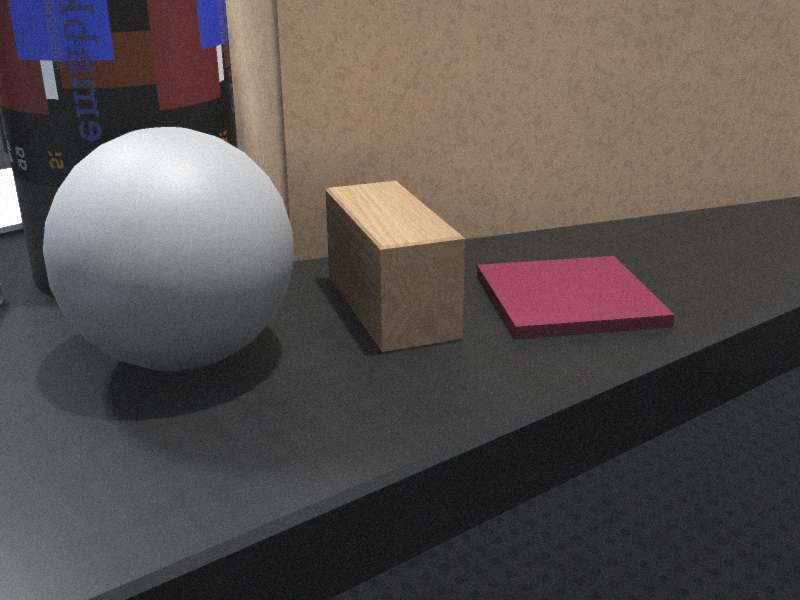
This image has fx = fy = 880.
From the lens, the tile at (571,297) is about 28 cm away.
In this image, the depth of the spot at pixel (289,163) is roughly 31 cm.
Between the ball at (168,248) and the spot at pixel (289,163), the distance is 11 cm.
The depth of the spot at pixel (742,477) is 135 cm.
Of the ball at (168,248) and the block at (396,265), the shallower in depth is the ball.
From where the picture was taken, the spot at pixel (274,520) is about 19 cm away.
